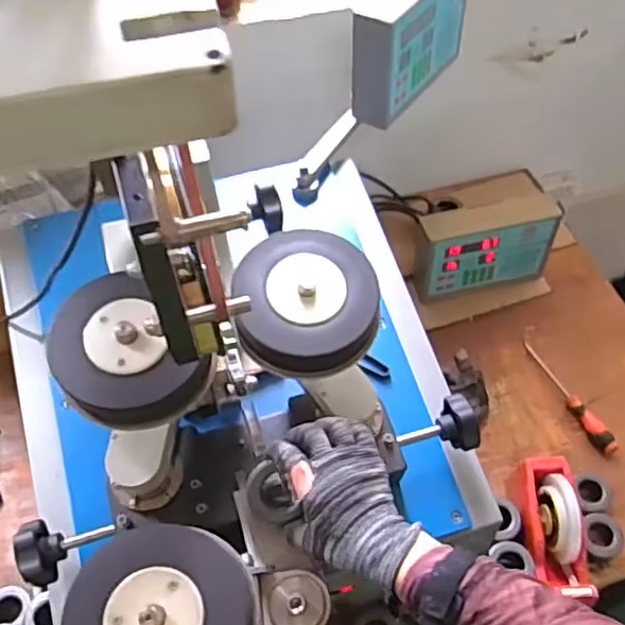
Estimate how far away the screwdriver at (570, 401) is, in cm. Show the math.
Opposite edges: (523, 342), (614, 453)
True size parallel to the image plane ≈ 22.7 cm
Size in the image = sqrt((614 - 523)^2 + (453 - 342)^2) = 144 px
Focal length ≈ 650 px
Distance = focal length * true size / size in the image = 650 * 22.7 / 144 = 102.5 cm
